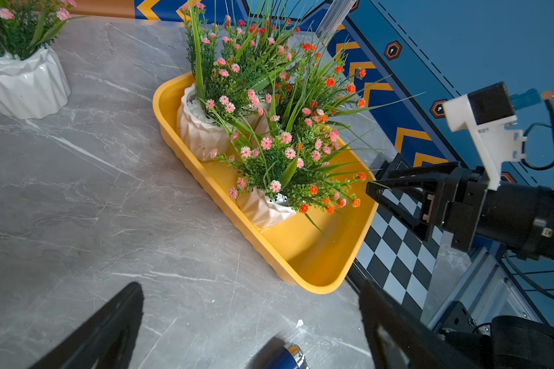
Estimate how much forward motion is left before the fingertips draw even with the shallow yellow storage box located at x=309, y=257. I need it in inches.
7.6 inches.
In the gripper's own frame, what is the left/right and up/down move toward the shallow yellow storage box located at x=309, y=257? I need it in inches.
Right: 3.6 inches, then down: 7.7 inches.
